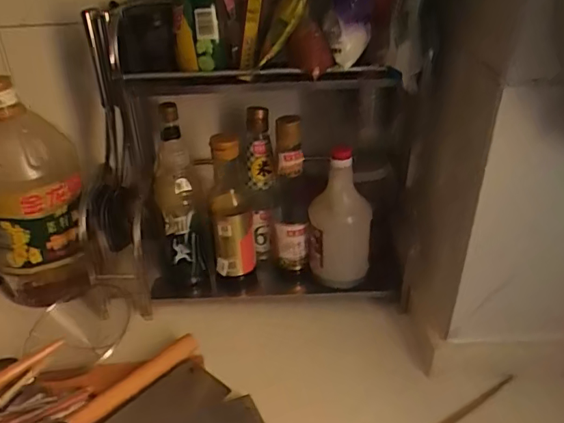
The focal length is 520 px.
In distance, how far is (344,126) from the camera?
84.6 centimetres

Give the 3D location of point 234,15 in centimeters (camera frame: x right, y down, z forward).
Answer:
(-5.9, -24.0, 62.9)

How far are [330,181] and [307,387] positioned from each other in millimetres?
285

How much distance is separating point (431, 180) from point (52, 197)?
53.2cm

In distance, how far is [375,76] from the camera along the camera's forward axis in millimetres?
661

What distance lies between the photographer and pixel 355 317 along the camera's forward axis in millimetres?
770

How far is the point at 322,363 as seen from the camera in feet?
2.42

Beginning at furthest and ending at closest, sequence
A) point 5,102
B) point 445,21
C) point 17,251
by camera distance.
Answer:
point 17,251
point 5,102
point 445,21

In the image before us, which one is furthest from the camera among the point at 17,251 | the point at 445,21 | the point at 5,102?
the point at 17,251

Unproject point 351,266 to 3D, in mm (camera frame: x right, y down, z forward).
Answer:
(100, 79, 759)

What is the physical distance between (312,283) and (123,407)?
0.32 metres

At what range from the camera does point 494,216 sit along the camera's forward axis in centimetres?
57.2

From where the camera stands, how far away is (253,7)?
612mm

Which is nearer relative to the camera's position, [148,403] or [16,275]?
[148,403]

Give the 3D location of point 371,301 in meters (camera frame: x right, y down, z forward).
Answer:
(0.134, 0.134, 0.784)

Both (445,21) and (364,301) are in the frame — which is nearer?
(445,21)

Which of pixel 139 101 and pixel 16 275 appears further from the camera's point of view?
pixel 16 275

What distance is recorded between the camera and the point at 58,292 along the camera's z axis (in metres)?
0.79

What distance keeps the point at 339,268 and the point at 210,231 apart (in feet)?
0.64

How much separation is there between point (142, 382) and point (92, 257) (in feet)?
0.74

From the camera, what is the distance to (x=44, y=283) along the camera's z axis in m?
0.78

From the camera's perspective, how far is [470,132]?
2.282 feet

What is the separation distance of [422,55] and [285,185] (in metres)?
0.31
